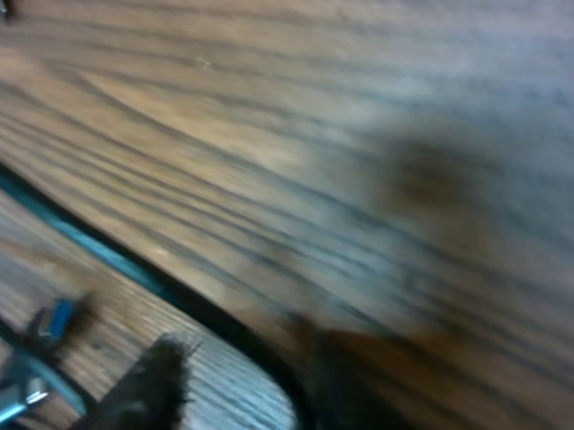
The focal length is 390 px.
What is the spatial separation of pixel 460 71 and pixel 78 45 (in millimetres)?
114

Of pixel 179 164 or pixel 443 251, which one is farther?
pixel 179 164

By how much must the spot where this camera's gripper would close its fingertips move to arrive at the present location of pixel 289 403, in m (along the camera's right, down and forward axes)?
(0.009, 0.016, 0.009)

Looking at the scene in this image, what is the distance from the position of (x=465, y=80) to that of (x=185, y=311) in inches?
3.65

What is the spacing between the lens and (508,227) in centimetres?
8.6

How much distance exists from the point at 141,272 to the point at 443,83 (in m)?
0.096

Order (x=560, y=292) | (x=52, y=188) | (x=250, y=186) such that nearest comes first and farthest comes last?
(x=560, y=292)
(x=250, y=186)
(x=52, y=188)

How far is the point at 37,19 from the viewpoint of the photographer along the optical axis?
12.7 centimetres

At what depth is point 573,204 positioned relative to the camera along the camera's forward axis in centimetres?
8.3

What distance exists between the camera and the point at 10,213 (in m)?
0.134

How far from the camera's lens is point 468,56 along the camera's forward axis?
0.088m

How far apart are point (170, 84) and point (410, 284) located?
85 millimetres

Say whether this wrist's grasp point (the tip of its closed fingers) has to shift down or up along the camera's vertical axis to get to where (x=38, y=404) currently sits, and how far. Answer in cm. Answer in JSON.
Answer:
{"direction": "down", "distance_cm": 3.3}

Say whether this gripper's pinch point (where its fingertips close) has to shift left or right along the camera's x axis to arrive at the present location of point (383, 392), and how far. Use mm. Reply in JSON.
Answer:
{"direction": "right", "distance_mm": 32}

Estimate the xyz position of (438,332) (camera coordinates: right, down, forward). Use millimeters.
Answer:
(34, 27, 92)

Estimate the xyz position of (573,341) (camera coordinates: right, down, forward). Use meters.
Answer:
(0.058, 0.026, 0.084)

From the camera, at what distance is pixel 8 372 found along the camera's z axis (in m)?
0.131

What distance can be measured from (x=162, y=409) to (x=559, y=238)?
8.7 cm

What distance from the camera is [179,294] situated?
112mm

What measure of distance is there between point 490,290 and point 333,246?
35 millimetres

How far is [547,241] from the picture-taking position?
8.5 centimetres

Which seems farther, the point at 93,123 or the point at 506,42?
the point at 93,123

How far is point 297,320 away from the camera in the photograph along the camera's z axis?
0.102 metres

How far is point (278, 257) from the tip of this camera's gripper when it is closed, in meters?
0.025

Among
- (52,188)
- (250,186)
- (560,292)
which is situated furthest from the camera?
(52,188)

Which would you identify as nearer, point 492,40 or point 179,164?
point 492,40

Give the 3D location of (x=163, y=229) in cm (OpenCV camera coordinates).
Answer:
(-3.7, 0.5, 11.3)
